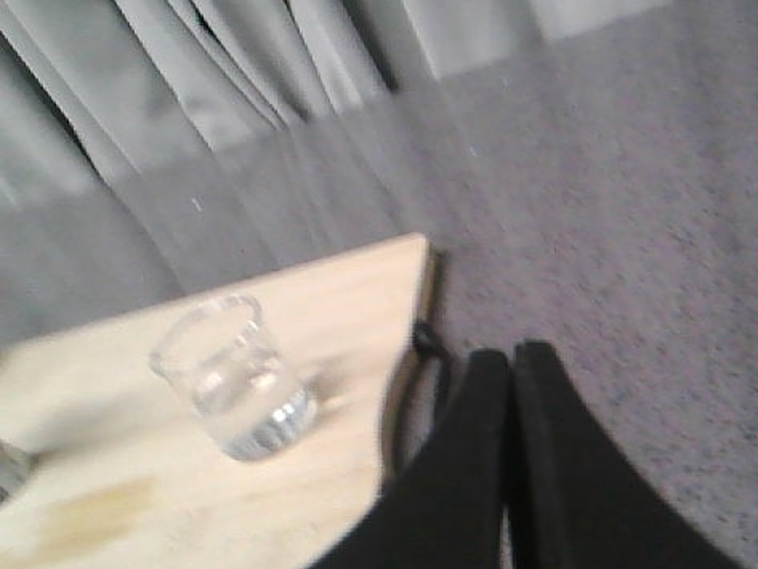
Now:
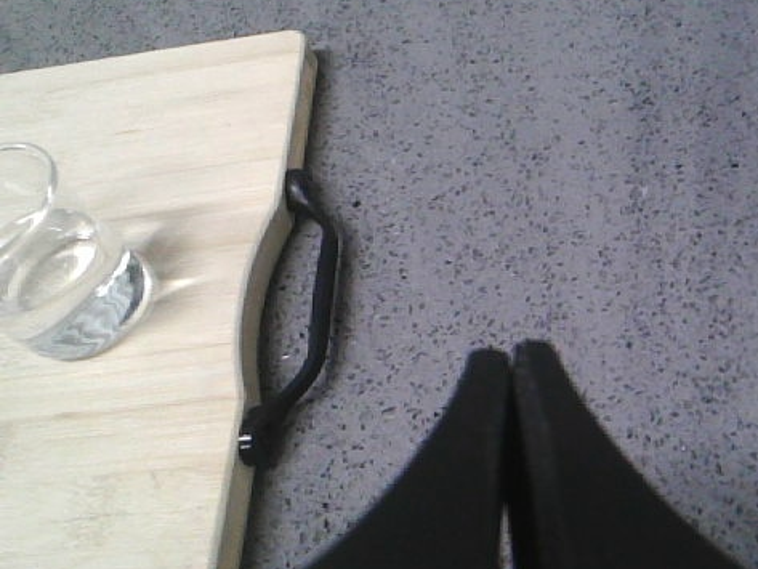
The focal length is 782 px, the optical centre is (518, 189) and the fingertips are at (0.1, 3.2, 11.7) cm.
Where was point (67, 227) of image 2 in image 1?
[260, 360]
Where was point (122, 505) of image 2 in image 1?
[289, 548]
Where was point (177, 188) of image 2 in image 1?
[335, 341]
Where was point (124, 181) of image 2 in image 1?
[299, 341]
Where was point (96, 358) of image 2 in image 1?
[274, 457]
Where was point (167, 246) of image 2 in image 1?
[327, 378]
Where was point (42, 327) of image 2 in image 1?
[237, 433]
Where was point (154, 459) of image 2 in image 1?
[314, 515]
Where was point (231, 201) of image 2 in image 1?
[373, 345]
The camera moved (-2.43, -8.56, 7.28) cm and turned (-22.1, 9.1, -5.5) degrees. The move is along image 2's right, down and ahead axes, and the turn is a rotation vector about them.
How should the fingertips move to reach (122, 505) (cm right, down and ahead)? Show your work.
In image 1: (289, 548)
Lens distortion: small
With the camera's turn undone = (289, 548) rotated by (22.1, -9.1, 5.5) degrees = (154, 207)
Parallax in y = 207 - 505 = -298 px
Pixels from centre = 207 - 189 = 18 px
Depth = (focal length × move down - pixels from centre × move ahead) / parallax = (782 × (-8.56) - 18 × 7.28) / (-298) = (-6693.92 - 131.04) / (-298) = -6824.96 / (-298) = 22.9 cm
Right of the camera ≈ -11.5 cm
Down from the camera ≈ 9.1 cm
Offset = (right, down, depth) - fingertips = (-11.5, 9.1, 22.9) - (0.1, 3.2, 11.7) = (-11.6, 5.9, 11.2) cm
Is that point where the fingertips would close? no
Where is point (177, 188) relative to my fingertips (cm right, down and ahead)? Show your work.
In image 1: (335, 341)
Lens distortion: small
With the camera's turn undone = (335, 341) rotated by (22.1, -9.1, 5.5) degrees = (196, 9)
Parallax in y = 9 - 188 = -179 px
Pixels from centre = 9 - 189 = -180 px
Depth = (focal length × move down - pixels from centre × move ahead) / parallax = (782 × (-8.56) - (-180) × 7.28) / (-179) = (-6693.92 - (-1310.4)) / (-179) = -5383.52 / (-179) = 30.1 cm
Right of the camera = (x - centre x) × depth / focal length = (177 - 518) × 30.1 / 782 = -13.1 cm
Down from the camera = (y - centre y) × depth / focal length = (188 - 189) × 30.1 / 782 = 0.0 cm
Offset = (right, down, depth) - fingertips = (-13.1, 0.0, 30.1) - (0.1, 3.2, 11.7) = (-13.2, -3.2, 18.4) cm
Is that point where the fingertips would close? no
